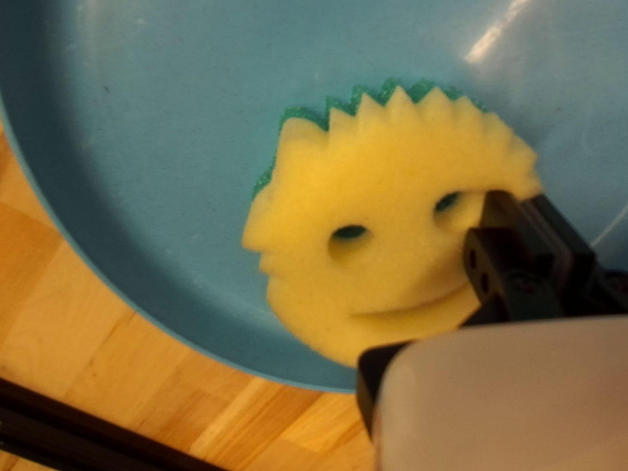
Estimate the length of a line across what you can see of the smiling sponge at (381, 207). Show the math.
Actual size ≈ 10.1 cm
Edges: (306, 344), (447, 90)
Size in the image = √((447 - 306)² + (344 - 90)²) = 291 px
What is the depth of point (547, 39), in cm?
15.8
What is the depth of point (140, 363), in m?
0.22
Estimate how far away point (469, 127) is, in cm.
13.6
